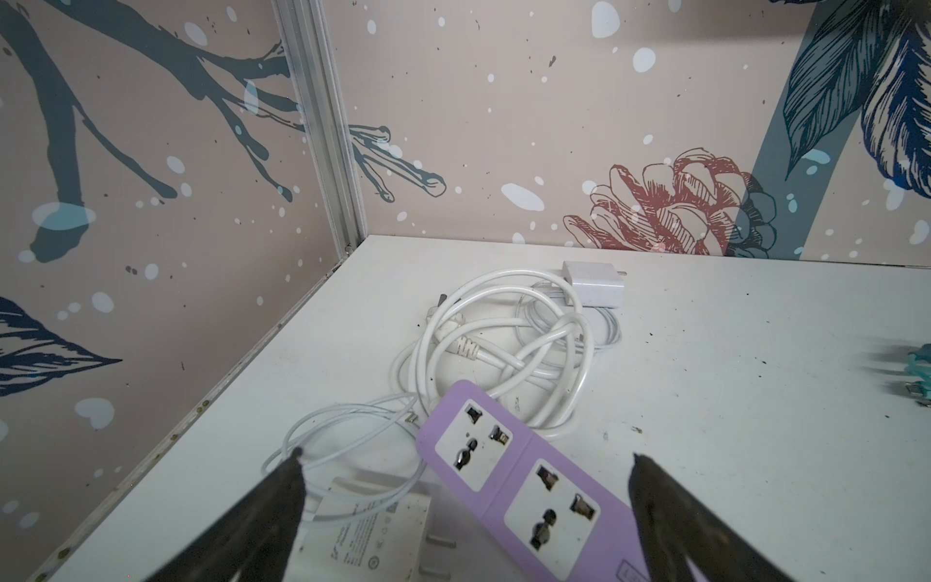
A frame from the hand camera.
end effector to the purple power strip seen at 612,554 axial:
1.6 cm
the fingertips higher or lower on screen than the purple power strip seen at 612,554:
higher
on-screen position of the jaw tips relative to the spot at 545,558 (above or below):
above
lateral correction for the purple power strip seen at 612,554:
right
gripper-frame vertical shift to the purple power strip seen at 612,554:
down 7.8 cm
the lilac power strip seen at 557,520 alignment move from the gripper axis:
right 4.4 cm and down 7.4 cm
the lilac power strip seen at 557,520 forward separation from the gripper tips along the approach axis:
2.8 cm
